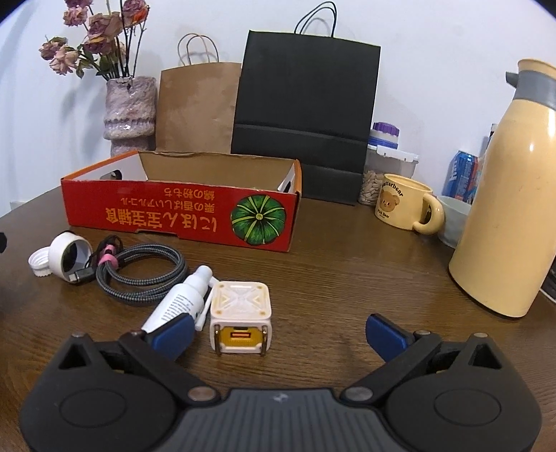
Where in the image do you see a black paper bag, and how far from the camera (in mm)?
(304,123), 476 mm

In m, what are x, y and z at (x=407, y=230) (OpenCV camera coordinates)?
(0.228, 0.003, 0.432)

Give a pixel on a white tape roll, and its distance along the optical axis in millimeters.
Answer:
(71, 257), 213 millimeters

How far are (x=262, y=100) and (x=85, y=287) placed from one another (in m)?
0.428

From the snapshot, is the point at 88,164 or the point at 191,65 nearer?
the point at 191,65

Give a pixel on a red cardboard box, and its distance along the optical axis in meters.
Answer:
(180, 216), 0.294 meters

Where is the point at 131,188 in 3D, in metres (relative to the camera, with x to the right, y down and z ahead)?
(-0.173, -0.048, 0.280)

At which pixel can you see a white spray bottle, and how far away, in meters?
(180,302), 0.171 meters

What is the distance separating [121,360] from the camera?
72 millimetres

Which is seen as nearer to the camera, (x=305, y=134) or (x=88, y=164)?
(x=305, y=134)

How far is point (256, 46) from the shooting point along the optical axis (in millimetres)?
432

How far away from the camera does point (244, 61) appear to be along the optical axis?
0.446 metres

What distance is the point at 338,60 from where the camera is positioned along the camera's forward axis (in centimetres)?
42.1

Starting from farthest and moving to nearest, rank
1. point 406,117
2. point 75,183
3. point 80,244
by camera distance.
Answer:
1. point 406,117
2. point 75,183
3. point 80,244

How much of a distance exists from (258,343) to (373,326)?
0.261ft

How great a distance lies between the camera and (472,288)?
0.250m

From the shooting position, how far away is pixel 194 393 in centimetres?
5.3

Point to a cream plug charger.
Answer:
(240, 316)

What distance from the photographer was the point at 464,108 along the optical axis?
0.499m

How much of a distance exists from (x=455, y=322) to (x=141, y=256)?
13.41 inches

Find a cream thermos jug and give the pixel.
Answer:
[514,194]

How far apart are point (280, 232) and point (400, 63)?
1.714ft

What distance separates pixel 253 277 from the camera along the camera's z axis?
0.258 meters
